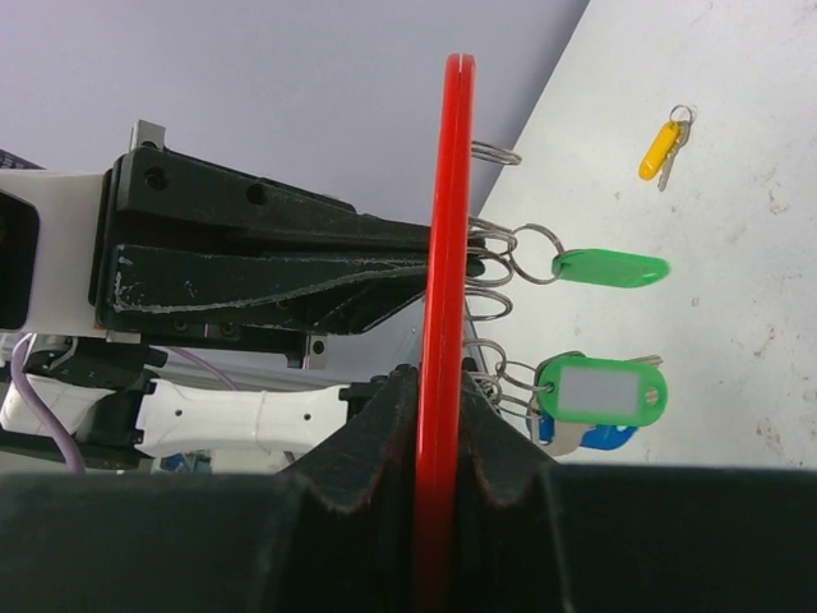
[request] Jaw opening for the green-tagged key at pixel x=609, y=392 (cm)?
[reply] Close to 2.1 centimeters.
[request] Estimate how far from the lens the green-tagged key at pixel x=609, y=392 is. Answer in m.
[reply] Approximately 0.181 meters.
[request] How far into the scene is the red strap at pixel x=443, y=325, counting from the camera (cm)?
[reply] 8.8 centimeters from the camera.
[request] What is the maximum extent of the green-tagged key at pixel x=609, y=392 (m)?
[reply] It's about 0.043 meters long.
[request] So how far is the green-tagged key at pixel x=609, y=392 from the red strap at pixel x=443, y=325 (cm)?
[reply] It comes to 11.0 centimeters.
